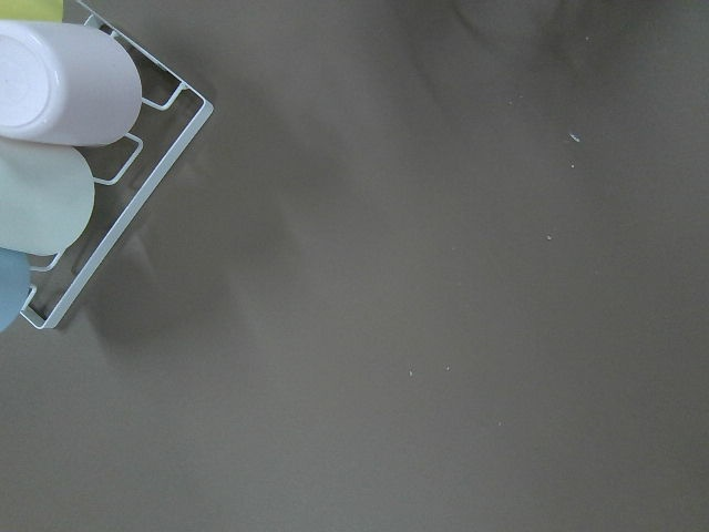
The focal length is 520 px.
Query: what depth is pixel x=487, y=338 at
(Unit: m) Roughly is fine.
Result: about 0.36 m
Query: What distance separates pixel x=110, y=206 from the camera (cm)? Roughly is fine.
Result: about 42 cm
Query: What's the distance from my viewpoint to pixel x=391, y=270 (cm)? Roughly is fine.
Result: about 38 cm
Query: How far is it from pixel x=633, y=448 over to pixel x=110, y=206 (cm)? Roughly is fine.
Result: about 43 cm
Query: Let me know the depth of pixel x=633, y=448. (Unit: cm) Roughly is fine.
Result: about 34 cm
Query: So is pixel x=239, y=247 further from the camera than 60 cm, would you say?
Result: no
